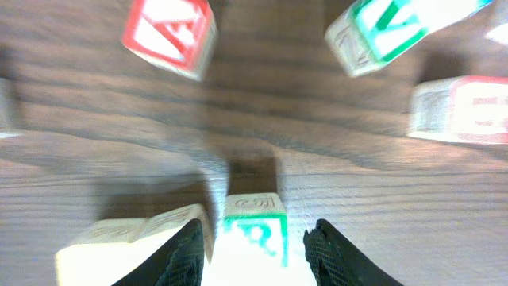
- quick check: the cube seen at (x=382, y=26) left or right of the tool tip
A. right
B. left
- A
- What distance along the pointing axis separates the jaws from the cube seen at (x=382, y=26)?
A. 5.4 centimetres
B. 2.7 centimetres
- A
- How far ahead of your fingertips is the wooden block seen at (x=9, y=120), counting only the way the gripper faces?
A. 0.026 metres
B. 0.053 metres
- B
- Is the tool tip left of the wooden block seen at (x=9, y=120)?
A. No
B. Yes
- A
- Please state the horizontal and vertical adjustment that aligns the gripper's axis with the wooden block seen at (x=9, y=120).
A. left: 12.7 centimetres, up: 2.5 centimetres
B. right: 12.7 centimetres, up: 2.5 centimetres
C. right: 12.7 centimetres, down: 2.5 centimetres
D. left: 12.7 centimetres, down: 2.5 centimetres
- A
